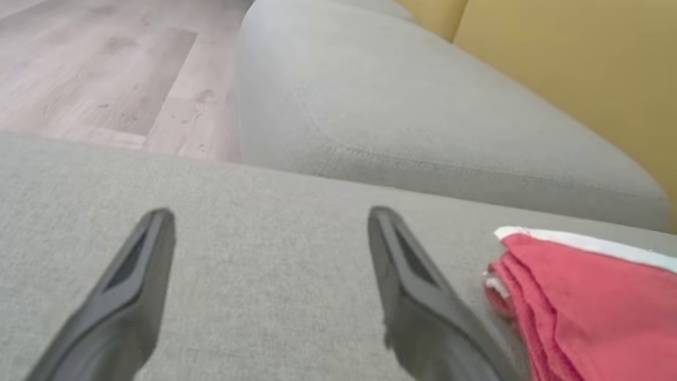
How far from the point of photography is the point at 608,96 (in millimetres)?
964

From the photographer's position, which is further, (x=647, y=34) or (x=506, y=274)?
(x=647, y=34)

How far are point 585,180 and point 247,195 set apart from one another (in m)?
0.52

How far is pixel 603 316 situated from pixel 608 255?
0.06 m

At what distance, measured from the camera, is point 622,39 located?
0.96 meters

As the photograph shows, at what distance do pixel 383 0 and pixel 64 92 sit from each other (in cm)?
130.9

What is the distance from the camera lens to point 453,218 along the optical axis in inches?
15.38

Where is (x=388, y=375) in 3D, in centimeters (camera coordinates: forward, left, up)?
(21.9, -2.1, -8.2)

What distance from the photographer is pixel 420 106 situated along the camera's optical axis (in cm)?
69.5

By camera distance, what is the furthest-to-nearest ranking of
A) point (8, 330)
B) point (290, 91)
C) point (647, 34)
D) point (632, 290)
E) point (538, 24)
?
point (538, 24) > point (647, 34) > point (290, 91) > point (632, 290) > point (8, 330)

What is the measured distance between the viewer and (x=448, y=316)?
7.9 cm

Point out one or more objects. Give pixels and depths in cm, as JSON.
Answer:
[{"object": "yellow-backed sofa", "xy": [625, 23], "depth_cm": 96.2}, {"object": "garment", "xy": [644, 362], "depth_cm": 22.5}]

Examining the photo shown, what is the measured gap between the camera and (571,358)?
214 millimetres

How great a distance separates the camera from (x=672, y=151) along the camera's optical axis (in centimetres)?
81.6

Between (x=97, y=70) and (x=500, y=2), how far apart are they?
123.4cm

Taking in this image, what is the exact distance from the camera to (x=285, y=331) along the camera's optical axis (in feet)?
0.74

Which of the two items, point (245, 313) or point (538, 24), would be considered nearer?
point (245, 313)

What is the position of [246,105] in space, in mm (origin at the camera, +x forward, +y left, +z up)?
(1004, 195, 178)
